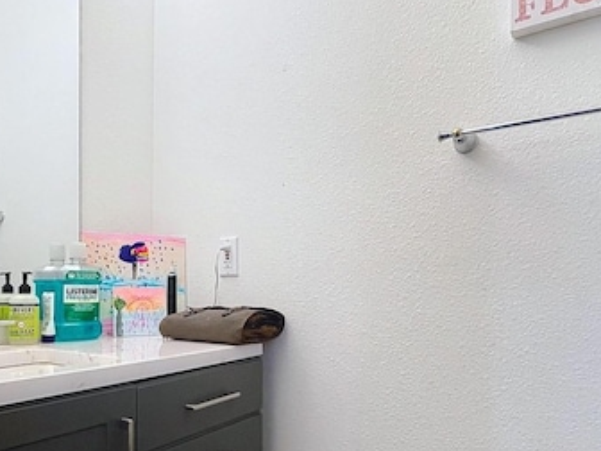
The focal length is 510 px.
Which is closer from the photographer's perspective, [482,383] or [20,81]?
[482,383]

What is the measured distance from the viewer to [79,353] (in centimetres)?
113

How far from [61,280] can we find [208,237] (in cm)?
44

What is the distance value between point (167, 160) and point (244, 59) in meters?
0.42

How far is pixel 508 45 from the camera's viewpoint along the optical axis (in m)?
1.13

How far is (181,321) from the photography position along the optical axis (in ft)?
4.30

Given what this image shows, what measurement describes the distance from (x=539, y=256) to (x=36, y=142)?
1.33 meters

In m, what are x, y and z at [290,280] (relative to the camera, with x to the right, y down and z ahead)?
(-0.03, 0.16, 1.38)

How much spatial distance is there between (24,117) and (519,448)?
4.88 feet

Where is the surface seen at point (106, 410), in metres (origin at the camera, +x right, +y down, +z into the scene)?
(-0.35, 0.34, 0.89)

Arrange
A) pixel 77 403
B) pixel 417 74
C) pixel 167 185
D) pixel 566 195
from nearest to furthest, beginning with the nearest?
pixel 77 403 → pixel 566 195 → pixel 417 74 → pixel 167 185

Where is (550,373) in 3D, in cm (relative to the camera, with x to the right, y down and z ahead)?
(50, 30, 101)

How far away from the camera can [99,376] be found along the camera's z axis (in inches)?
34.7

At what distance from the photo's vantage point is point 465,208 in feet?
3.73

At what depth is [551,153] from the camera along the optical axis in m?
1.06

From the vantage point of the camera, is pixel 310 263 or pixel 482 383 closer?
pixel 482 383

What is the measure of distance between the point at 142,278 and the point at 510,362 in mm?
1038

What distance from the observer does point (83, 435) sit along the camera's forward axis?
853mm

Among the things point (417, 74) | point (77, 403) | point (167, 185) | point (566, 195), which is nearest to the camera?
point (77, 403)

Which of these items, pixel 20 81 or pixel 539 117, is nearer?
pixel 539 117

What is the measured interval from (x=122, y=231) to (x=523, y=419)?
1252 mm

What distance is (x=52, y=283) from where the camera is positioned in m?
1.34

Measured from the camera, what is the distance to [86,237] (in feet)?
4.87
